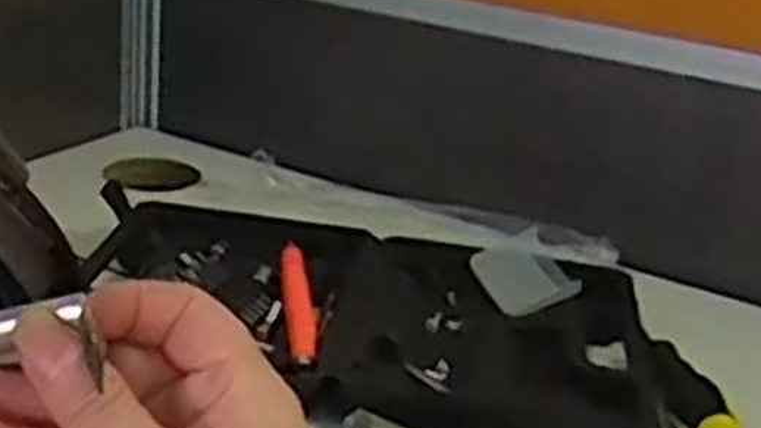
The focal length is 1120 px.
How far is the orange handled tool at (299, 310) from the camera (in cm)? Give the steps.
Edge pixels: (289, 242), (309, 364)
Real size parallel to the image plane ≈ 7.4 cm
Size in pixels = √((309 - 289)² + (364 - 242)²) = 124 px
Depth = focal length × real size / size in pixels = 1120 × 7.4 / 124 = 66.8 cm
